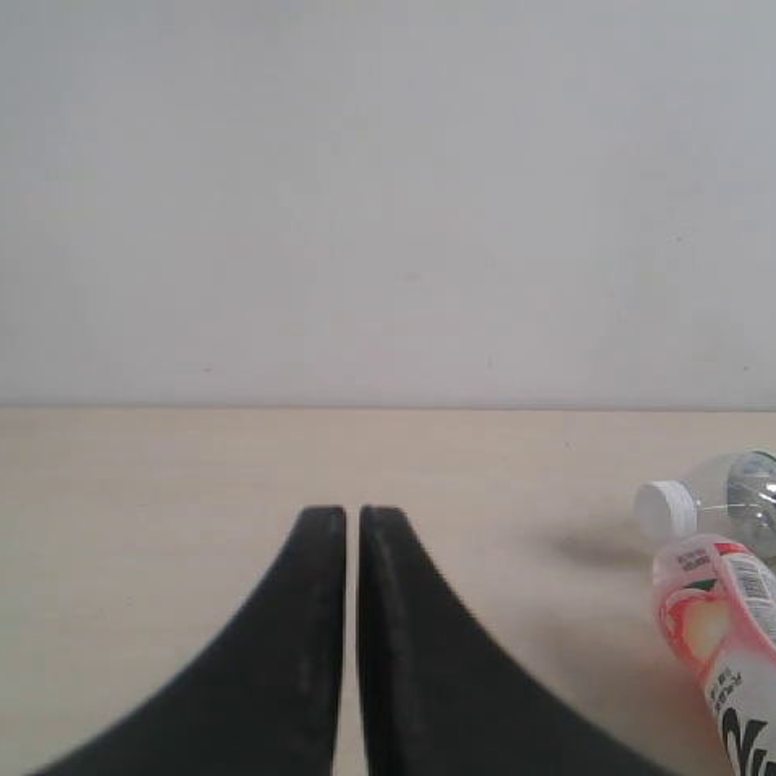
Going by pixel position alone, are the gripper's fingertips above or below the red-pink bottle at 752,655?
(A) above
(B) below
(A) above

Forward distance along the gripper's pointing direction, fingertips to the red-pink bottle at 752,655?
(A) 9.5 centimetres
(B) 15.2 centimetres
(B) 15.2 centimetres

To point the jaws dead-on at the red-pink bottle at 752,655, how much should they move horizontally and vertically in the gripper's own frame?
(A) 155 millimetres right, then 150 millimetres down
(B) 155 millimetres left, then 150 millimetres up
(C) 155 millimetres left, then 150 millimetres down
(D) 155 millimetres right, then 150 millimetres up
(A) 155 millimetres right, then 150 millimetres down

